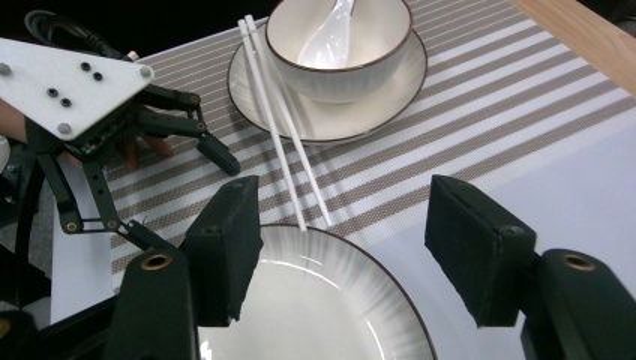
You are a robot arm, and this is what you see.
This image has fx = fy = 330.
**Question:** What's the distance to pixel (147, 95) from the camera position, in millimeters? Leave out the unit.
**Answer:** 236

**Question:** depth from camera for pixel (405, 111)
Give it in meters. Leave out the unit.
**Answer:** 0.296

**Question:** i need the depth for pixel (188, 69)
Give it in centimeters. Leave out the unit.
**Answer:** 35.8

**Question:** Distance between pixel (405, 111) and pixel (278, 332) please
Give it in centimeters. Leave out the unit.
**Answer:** 21.0

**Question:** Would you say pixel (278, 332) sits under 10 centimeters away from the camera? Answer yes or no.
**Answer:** No

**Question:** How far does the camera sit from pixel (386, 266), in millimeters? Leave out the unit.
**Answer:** 230

